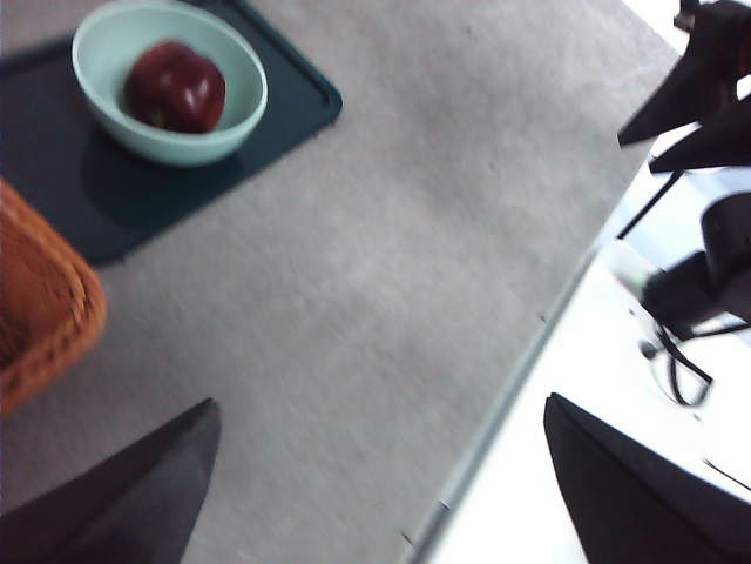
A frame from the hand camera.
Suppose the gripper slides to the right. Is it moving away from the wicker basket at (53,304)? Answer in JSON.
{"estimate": true}
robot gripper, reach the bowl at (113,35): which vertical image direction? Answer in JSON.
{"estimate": "up"}
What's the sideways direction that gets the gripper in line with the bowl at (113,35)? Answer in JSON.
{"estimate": "left"}
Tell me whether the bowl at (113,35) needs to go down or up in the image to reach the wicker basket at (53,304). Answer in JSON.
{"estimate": "down"}
